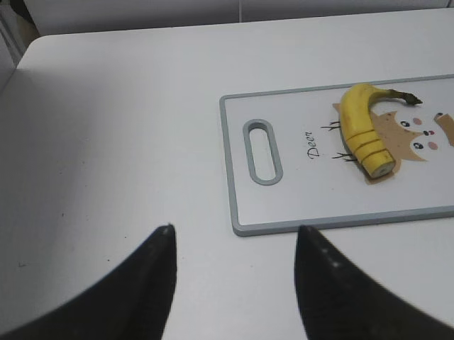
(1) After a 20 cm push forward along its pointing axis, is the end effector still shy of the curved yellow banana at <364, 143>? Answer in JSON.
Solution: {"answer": true}
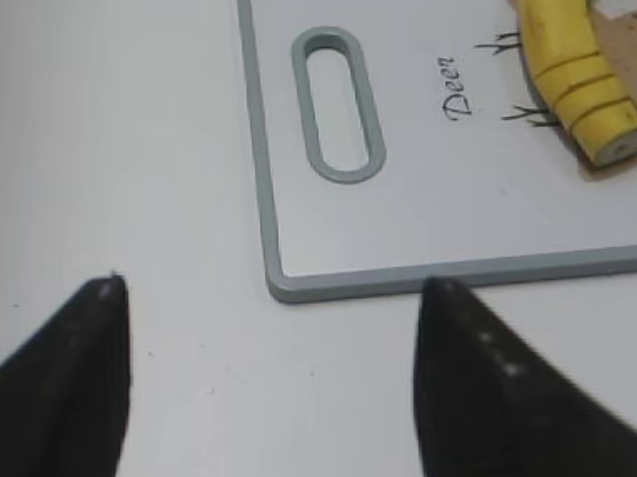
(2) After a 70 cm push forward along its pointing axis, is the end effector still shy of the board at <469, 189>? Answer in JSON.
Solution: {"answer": false}
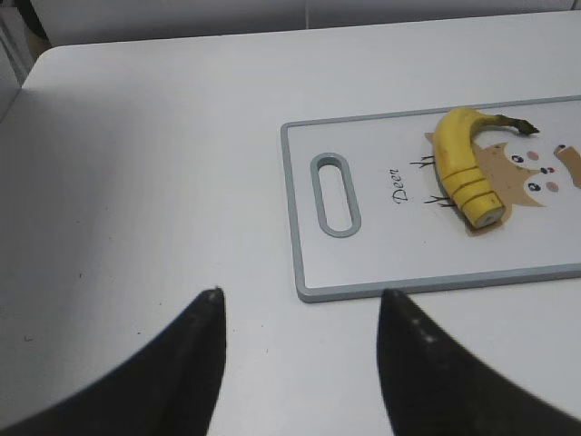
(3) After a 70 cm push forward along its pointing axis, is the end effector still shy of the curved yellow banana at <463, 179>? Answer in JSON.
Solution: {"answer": false}
